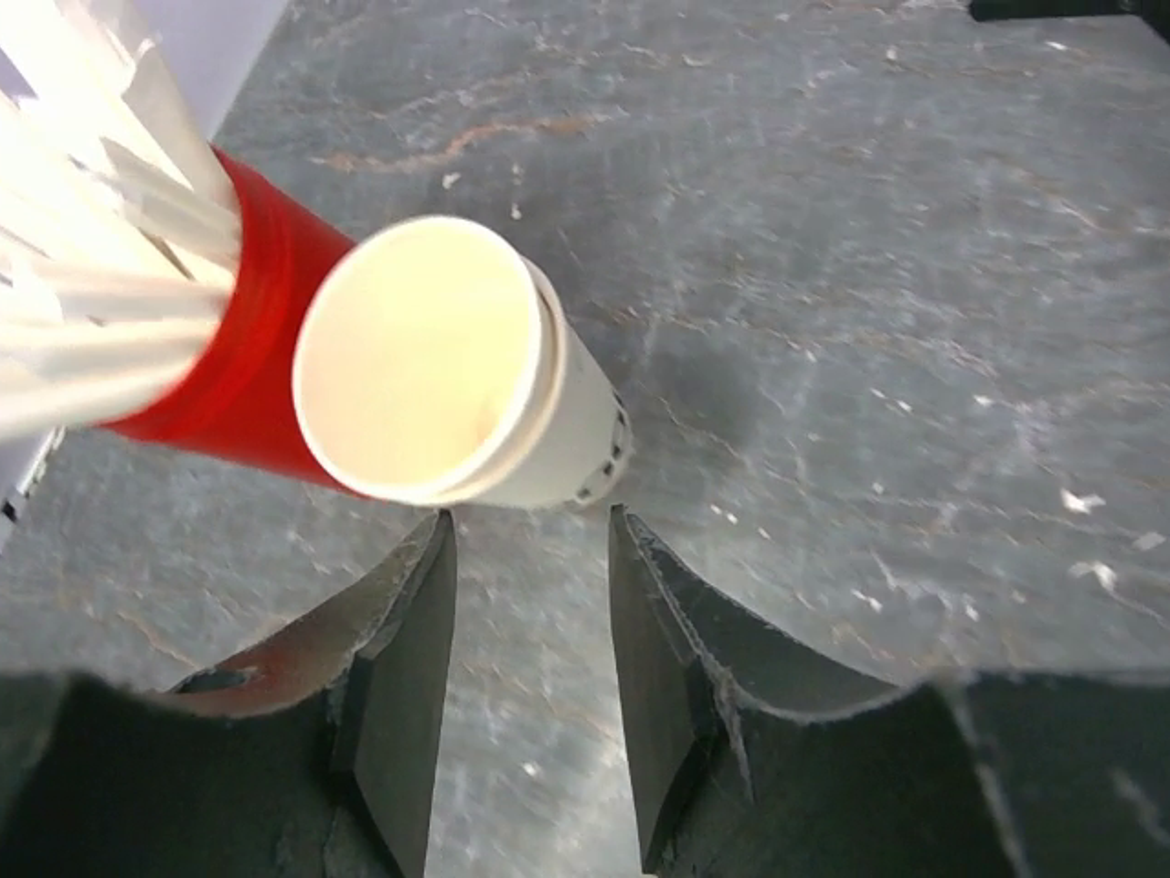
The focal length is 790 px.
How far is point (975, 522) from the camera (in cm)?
28.0
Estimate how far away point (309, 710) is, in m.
0.061
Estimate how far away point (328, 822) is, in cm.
6.0
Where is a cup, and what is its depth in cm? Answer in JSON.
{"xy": [459, 410], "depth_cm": 28.8}
